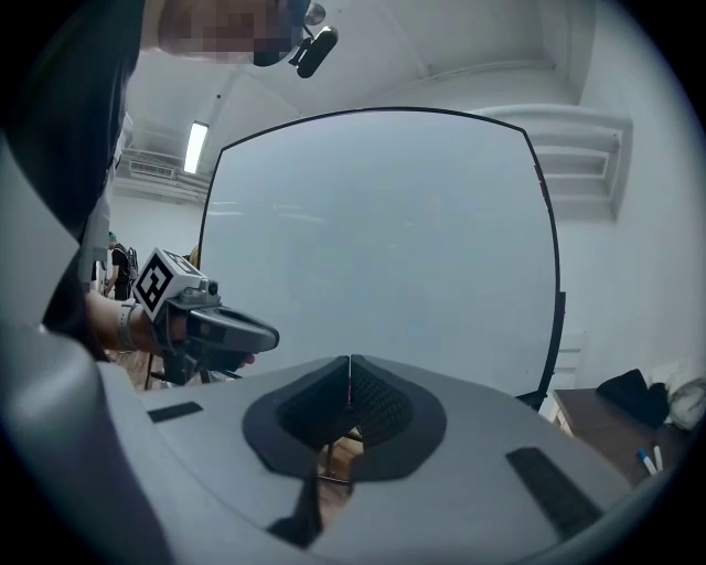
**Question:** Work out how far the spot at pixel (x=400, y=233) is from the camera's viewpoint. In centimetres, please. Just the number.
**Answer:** 38.8

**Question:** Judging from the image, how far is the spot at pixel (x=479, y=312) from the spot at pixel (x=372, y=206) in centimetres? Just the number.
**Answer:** 37.9

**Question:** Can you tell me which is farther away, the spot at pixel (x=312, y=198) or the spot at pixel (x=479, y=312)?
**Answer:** spot at pixel (x=312, y=198)

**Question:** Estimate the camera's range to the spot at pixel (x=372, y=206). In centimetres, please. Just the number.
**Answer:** 39.9

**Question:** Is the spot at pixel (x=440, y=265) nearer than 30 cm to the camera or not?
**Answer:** no

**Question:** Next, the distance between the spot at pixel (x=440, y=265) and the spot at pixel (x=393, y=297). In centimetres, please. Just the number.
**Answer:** 13.8

